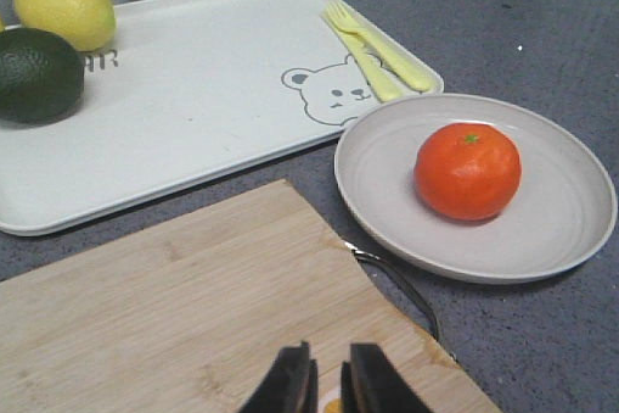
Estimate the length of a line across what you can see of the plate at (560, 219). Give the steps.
Physical size ≈ 19.5 cm
Edges: (336, 154), (615, 224)
Size in the image = √((615 - 336)² + (224 - 154)²) = 288 px
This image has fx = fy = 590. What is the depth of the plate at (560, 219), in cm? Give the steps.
Depth = focal length × physical size / size in the image = 590 × 19.5 / 288 = 39.9 cm
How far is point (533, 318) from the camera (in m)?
0.375
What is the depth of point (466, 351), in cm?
35.4
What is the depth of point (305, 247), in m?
0.379
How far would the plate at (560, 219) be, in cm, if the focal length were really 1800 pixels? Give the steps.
Depth = focal length × physical size / size in the image = 1800 × 19.5 / 288 = 121.9 cm
